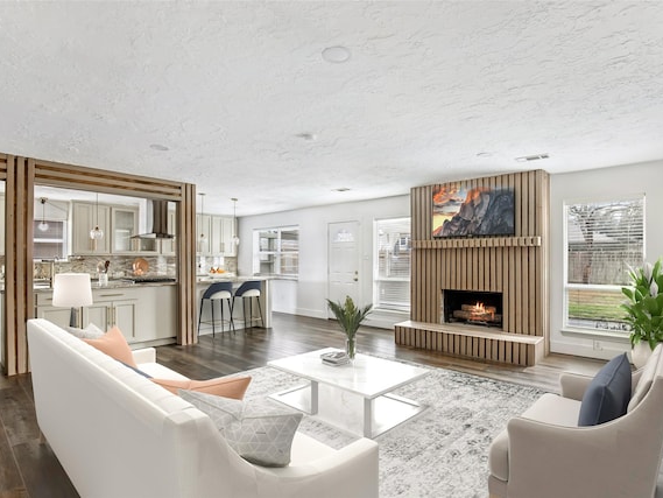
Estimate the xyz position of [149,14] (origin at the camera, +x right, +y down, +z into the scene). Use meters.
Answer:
(-0.89, -1.15, 1.92)

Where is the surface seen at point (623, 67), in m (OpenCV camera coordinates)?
(1.80, -1.12, 2.41)

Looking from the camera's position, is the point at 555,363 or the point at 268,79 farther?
the point at 555,363

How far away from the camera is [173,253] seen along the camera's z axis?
8784 millimetres

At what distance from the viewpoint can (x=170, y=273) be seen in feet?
29.9

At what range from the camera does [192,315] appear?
19.8ft

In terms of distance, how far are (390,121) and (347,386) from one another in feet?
7.26

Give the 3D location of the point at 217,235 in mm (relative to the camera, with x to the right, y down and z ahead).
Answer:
(-2903, -356, 9917)

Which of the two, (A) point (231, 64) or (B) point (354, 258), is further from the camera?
(B) point (354, 258)

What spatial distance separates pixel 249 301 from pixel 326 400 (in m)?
3.94

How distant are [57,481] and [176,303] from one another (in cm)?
374

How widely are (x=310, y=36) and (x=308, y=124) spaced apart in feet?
4.40

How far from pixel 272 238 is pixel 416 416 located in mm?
7259

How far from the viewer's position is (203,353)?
5.29 metres

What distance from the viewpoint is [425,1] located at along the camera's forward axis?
1.82 metres

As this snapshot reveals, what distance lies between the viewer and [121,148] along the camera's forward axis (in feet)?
13.7

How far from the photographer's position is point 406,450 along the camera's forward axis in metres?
2.67

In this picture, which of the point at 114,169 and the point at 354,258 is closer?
the point at 114,169

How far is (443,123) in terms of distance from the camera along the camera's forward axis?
11.1 ft

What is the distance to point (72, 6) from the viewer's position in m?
1.85

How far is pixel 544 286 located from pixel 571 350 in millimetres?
926

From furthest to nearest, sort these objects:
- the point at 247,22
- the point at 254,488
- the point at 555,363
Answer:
the point at 555,363 > the point at 247,22 > the point at 254,488

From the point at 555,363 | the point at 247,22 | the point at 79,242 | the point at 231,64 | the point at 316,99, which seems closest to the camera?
the point at 247,22
